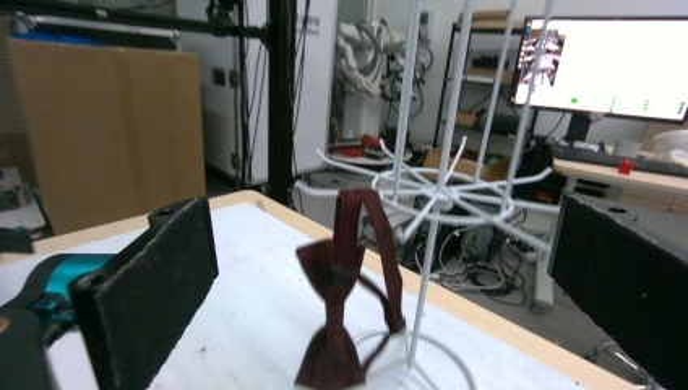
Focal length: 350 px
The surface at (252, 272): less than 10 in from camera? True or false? false
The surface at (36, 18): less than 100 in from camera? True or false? true
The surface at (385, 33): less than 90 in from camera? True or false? false
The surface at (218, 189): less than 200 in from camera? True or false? true
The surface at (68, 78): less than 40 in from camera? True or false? false
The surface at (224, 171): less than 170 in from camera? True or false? true
